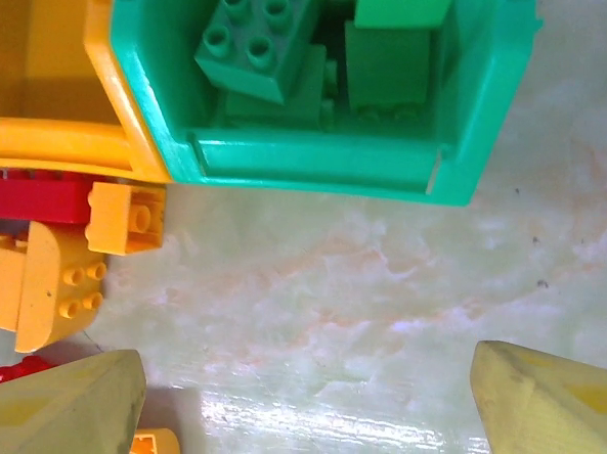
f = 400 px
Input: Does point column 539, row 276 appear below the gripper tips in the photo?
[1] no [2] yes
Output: 1
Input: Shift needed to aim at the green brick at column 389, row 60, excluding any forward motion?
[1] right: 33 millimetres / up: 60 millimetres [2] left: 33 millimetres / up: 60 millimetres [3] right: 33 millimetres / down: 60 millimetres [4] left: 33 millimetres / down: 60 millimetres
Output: 1
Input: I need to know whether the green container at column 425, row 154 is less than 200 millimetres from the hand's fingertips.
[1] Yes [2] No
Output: 1
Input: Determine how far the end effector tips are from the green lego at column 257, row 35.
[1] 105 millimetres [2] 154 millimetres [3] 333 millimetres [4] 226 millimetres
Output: 1
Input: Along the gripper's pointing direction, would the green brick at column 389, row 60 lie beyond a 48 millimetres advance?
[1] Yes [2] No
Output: 1
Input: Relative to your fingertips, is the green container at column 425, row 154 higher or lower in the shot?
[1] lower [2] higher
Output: 2
